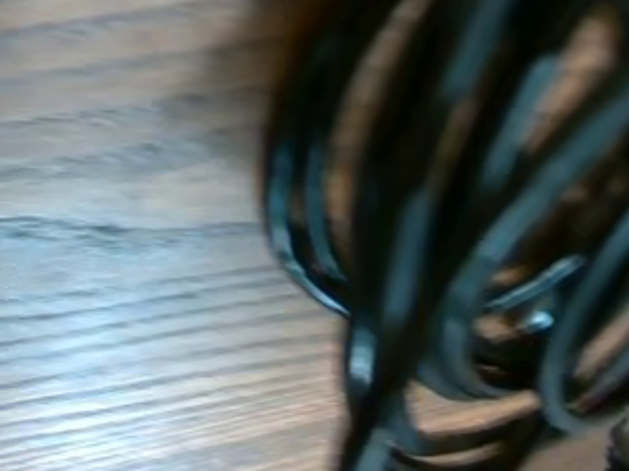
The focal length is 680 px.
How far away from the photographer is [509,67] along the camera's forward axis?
8.2 cm

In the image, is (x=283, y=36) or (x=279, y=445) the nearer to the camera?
(x=283, y=36)

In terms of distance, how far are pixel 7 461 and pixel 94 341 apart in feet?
0.113

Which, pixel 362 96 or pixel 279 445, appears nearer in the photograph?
pixel 362 96

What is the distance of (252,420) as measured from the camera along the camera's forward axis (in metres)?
0.152

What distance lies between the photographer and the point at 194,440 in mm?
149

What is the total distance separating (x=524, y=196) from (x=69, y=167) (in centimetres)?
6.5

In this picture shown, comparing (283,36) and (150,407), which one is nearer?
(283,36)

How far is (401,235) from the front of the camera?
84 mm

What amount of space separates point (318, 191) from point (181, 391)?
0.054 meters

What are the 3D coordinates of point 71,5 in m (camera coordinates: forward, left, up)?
(0.087, 0.032, 0.031)

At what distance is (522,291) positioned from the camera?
5.29 inches

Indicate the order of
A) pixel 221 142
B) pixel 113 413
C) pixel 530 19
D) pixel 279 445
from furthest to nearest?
pixel 279 445, pixel 113 413, pixel 221 142, pixel 530 19

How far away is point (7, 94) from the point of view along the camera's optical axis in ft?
0.297

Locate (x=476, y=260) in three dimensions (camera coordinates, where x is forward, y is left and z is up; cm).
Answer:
(8.4, -2.0, -0.3)

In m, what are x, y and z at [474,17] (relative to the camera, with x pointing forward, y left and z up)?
(0.080, -0.019, 0.026)

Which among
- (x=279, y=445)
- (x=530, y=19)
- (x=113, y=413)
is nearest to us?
(x=530, y=19)

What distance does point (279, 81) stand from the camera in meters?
0.105

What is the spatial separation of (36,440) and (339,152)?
0.082 m

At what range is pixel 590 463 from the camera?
9.13 inches

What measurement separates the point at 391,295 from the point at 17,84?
58mm

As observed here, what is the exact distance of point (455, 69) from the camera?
8.2cm
